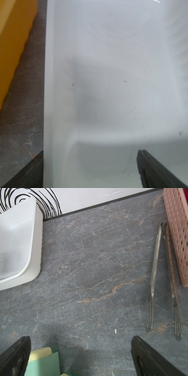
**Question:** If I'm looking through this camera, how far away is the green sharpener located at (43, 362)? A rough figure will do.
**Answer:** 18 cm

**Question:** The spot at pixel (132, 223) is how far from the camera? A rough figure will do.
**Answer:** 32 cm

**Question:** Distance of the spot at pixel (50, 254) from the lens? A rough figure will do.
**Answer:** 36 cm

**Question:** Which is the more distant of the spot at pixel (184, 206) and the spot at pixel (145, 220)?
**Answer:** the spot at pixel (145, 220)

